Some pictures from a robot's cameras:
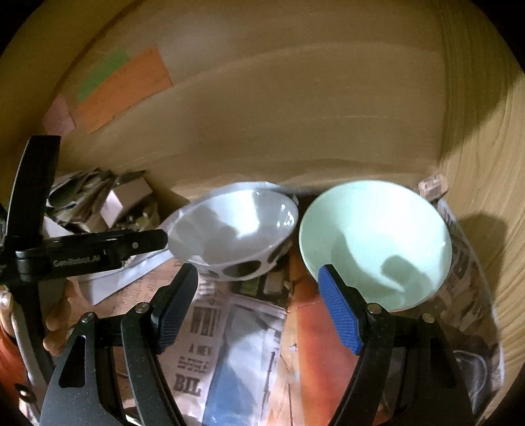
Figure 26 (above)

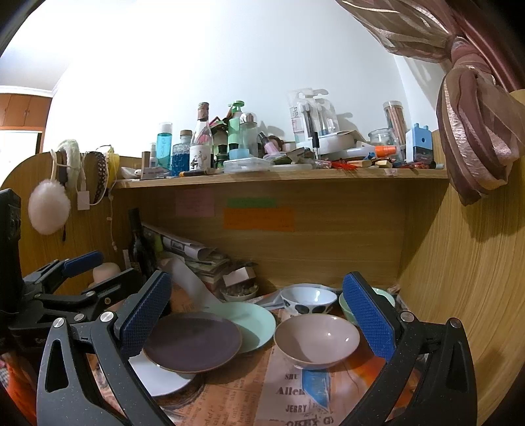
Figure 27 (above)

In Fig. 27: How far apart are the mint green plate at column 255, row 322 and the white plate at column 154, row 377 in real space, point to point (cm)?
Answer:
26.3 cm
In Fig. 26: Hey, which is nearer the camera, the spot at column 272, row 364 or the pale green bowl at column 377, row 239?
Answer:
The spot at column 272, row 364
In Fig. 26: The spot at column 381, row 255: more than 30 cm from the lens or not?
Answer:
Nope
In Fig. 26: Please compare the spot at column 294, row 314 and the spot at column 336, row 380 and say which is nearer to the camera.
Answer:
The spot at column 336, row 380
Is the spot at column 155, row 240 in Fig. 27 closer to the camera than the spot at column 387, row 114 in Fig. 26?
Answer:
Nope
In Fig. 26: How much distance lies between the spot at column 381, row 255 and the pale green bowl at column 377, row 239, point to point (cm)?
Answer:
1.9 cm
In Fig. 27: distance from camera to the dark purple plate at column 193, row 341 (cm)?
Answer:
33.0 cm
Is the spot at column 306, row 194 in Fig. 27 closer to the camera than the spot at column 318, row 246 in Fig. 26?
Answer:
Nope
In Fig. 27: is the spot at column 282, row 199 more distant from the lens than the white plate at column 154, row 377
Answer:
Yep
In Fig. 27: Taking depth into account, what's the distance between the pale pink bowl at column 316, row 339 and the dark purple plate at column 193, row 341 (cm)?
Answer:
24.8 cm
